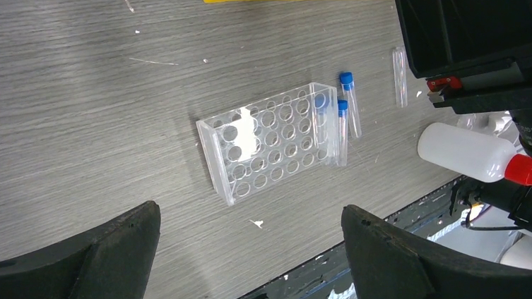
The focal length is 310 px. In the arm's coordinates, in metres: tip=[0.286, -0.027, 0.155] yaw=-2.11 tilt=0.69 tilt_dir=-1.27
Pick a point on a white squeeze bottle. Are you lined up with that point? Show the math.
White squeeze bottle: pixel (471, 151)
Spot straight below the gripper: (172, 137)
Gap right in the picture ≈ 0.367 m
Gap up in the picture ≈ -0.051 m
Picture right, in the arm's axes = (cos(yaw), sin(yaw)) = (cos(-2.11), sin(-2.11)) = (-0.513, -0.858)
Picture up, in the arm's axes = (-sin(yaw), cos(yaw)) = (0.858, -0.513)
Move = gap right × picture right + gap up × picture up = 0.367 × (-0.513, -0.858) + (-0.051) × (0.858, -0.513) = (-0.232, -0.289) m
Goal = tip + move = (0.286, -0.027) + (-0.232, -0.289) = (0.054, -0.316) m
Distance to move = √((-0.232)² + (-0.289)²) = 0.371 m
Lined up (within 0.02 m)? 0.371 ≥ 0.02, so no
